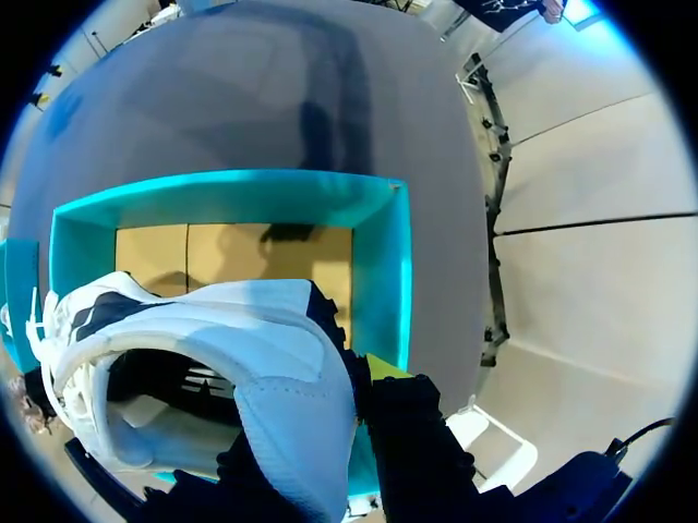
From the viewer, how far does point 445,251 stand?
320 millimetres

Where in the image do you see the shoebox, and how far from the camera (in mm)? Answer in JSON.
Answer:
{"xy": [376, 233], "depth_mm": 199}

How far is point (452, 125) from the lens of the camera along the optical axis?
32.8 cm

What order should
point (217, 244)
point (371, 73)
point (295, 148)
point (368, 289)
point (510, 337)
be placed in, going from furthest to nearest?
point (510, 337) → point (371, 73) → point (295, 148) → point (217, 244) → point (368, 289)

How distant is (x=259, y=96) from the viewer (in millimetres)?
258

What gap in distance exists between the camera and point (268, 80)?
259 mm

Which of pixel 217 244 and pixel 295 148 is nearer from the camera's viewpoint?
pixel 217 244

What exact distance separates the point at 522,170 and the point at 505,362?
1.23 metres

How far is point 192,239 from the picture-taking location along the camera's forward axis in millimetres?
241

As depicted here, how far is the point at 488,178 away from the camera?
1.30 m

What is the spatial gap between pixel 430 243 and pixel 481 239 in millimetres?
109

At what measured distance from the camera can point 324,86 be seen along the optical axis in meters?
0.28

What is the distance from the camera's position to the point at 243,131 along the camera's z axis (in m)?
0.26

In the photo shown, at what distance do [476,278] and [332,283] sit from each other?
0.771 feet

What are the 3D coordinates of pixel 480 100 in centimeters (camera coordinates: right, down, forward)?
(112.2, -140.1, 131.5)

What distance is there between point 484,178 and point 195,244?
164.9 centimetres

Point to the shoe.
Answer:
[219,339]

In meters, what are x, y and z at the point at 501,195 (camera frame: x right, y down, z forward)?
(1.099, -0.510, 1.323)

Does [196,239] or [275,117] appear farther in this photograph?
[275,117]
